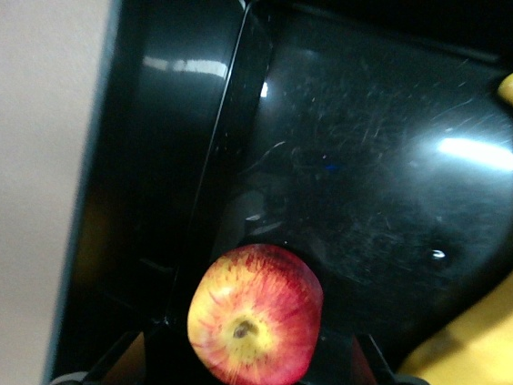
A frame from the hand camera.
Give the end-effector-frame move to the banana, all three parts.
12.0 cm right, 0.4 cm up and 0.3 cm forward to reach the banana.

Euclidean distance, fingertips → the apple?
I estimate 2.4 cm.

